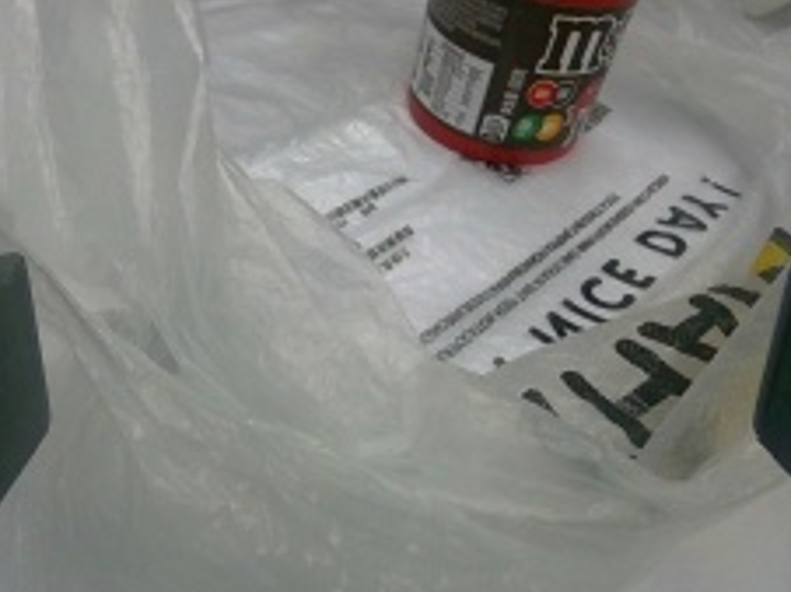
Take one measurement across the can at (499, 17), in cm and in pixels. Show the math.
Actual size ~ 6.1 cm
Opposite edges: (427, 1), (618, 44)
Size in pixels = sqrt((618 - 427)**2 + (44 - 1)**2) = 196 px
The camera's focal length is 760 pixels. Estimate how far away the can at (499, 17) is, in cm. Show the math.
Distance = focal length * actual size / size in pixels = 760 * 6.1 / 196 = 23.7 cm
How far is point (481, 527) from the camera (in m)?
0.114
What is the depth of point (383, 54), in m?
0.298
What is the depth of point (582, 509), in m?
0.115
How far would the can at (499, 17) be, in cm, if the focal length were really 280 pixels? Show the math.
Distance = focal length * actual size / size in pixels = 280 * 6.1 / 196 = 8.7 cm
